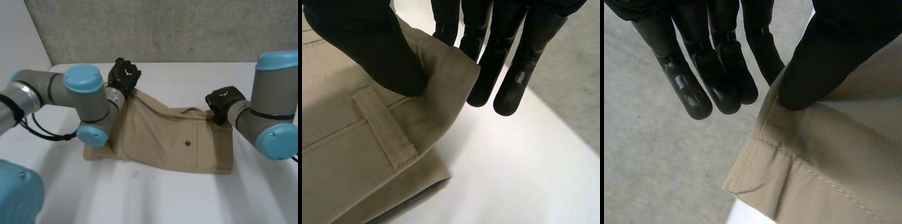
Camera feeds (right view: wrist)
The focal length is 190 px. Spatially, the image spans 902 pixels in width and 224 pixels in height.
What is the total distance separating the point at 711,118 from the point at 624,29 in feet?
1.020

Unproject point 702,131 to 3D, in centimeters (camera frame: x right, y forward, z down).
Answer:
(-13.6, 52.0, 5.1)

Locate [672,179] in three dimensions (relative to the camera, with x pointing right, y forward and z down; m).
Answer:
(-0.204, 0.483, 0.173)

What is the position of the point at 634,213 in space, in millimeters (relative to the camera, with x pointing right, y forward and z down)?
(-284, 449, 242)

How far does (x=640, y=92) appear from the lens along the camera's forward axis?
0.479 meters

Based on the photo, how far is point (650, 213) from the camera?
0.460 meters

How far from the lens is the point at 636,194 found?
45.4 centimetres

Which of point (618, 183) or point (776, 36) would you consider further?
point (776, 36)

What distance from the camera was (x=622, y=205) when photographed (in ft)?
1.451

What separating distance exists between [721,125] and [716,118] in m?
0.023

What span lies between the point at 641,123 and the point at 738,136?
251 mm

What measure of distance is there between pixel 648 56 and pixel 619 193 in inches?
13.44

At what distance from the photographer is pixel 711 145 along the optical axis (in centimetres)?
52.4

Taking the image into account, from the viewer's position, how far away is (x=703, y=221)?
49.8cm

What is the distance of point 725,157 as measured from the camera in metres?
0.533

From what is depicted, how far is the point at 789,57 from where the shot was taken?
633 mm

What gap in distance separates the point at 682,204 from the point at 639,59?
38.5 cm

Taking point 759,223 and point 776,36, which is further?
point 776,36

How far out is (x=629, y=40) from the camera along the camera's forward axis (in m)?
0.482

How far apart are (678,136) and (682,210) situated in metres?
0.189

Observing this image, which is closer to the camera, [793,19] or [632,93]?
[632,93]
